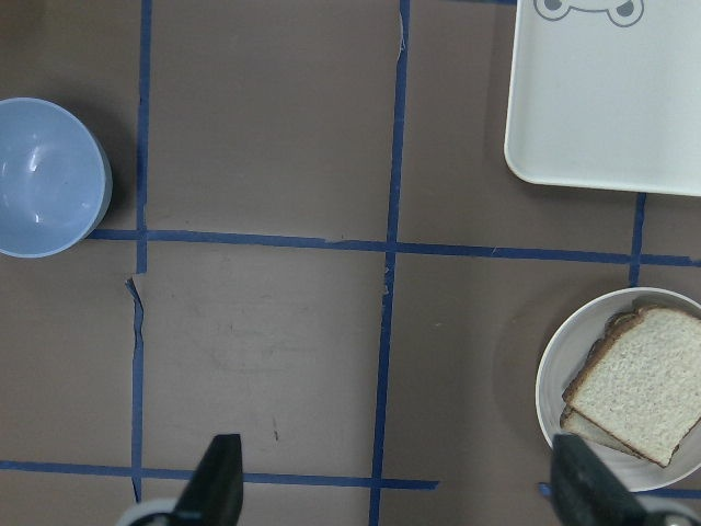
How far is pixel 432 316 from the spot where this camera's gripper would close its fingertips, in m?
0.345

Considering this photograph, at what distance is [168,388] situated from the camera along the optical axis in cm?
50.1

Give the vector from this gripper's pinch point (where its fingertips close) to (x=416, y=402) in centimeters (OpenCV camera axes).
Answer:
(5.1, 8.0, 34.6)

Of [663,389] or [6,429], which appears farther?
[6,429]

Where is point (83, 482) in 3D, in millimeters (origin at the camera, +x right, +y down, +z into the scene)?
(-270, 218, 508)

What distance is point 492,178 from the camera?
489mm

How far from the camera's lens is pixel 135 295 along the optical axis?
1.618 ft

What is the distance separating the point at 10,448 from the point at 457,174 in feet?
1.699

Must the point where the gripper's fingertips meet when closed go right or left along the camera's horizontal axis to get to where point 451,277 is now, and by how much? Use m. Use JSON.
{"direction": "right", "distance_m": 0.084}

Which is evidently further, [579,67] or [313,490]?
[313,490]

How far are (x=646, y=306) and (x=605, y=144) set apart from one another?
0.159m

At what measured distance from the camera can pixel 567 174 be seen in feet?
1.598

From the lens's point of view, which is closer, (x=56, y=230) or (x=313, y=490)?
(x=56, y=230)

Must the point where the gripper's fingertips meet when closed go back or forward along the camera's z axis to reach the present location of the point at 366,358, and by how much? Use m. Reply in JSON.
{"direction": "forward", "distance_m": 0.342}

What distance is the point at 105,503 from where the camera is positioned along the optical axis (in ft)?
1.672

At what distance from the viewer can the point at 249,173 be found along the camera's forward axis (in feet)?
1.593

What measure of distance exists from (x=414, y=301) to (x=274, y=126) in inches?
8.49

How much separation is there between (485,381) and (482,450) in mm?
71

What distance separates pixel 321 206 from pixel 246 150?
0.289 feet

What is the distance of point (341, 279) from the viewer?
49.5 centimetres

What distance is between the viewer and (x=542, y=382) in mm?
496

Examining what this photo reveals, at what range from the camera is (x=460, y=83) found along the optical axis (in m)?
0.481

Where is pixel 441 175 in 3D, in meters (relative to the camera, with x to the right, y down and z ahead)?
(0.085, -0.086, 0.488)

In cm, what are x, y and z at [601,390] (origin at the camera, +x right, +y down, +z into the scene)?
(23.4, 11.9, 47.9)

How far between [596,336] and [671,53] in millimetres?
280
